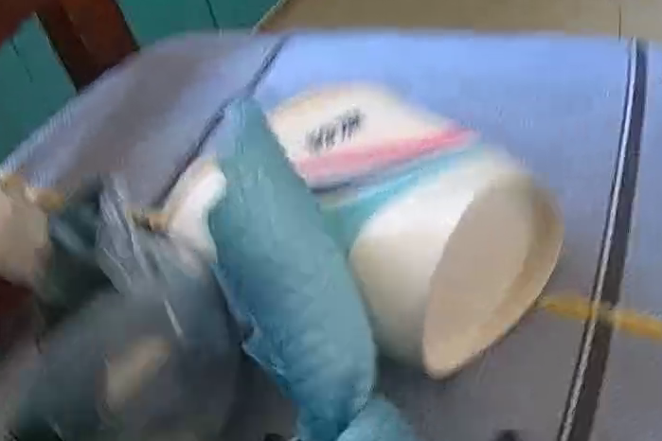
the white paper cup near <447, 232> camera range: 107 mm
width of the white paper cup near <447, 232> in scene: 39 mm
